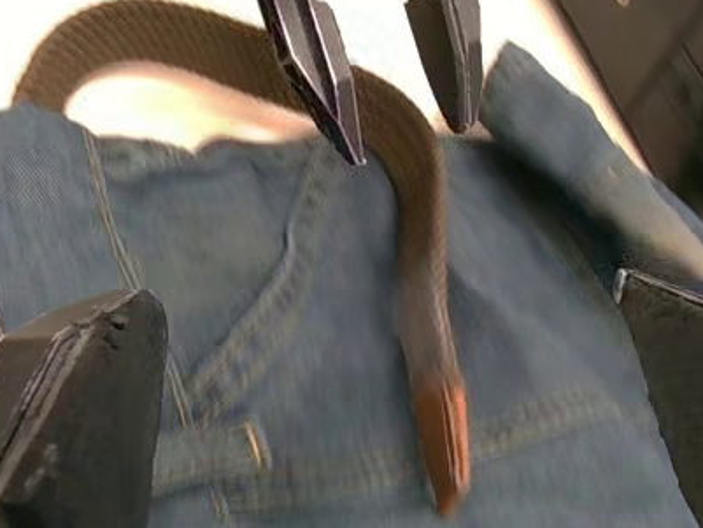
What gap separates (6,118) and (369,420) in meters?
0.147

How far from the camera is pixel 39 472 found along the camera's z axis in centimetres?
6.0

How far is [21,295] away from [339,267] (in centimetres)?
10.1

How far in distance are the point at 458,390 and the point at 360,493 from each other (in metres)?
0.043

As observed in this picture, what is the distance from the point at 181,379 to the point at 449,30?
0.479 ft

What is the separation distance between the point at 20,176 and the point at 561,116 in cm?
22.2

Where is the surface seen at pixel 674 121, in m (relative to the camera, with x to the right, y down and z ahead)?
(0.179, -0.079, 0.382)

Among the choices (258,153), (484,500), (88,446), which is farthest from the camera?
(258,153)

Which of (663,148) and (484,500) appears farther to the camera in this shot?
(663,148)

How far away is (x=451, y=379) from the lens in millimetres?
208

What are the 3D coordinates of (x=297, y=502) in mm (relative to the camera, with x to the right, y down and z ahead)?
(-14, 62, 178)

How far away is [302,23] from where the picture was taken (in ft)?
0.700

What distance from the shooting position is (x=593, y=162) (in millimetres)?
300

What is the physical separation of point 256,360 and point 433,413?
55 mm

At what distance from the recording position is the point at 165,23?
260mm

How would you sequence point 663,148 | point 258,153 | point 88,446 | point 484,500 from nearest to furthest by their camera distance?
point 88,446 → point 484,500 → point 258,153 → point 663,148

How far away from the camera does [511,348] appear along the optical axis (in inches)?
9.80

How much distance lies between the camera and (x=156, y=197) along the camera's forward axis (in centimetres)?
22.5

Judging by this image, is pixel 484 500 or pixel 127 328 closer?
pixel 127 328

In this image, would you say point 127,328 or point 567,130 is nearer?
point 127,328

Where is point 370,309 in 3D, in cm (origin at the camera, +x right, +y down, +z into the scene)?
(0.6, 1.5, 23.3)

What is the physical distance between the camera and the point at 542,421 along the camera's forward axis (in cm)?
23.2

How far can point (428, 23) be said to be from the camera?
0.800 ft
